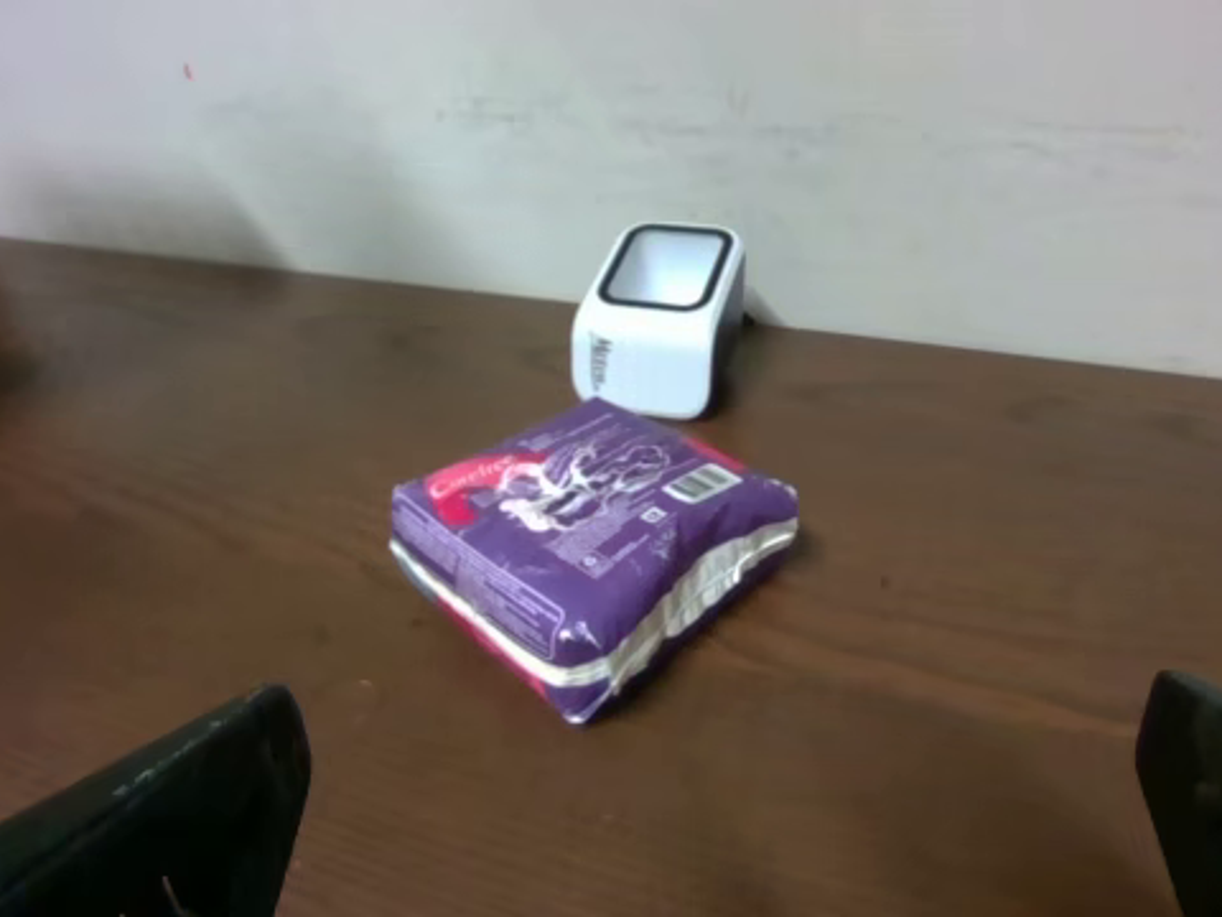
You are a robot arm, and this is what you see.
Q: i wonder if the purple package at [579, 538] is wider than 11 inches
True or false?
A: False
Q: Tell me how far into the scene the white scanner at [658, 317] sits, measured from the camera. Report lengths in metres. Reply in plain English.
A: The distance from the camera to the white scanner at [658, 317] is 0.478 metres.
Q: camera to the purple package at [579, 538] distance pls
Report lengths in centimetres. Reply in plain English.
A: The estimated depth of the purple package at [579, 538] from the camera is 30.6 centimetres.
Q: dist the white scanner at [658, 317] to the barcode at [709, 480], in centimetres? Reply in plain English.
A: The distance of the white scanner at [658, 317] from the barcode at [709, 480] is about 16.7 centimetres.
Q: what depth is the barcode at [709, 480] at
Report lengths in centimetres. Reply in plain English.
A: From the lens, the barcode at [709, 480] is about 33.9 centimetres away.
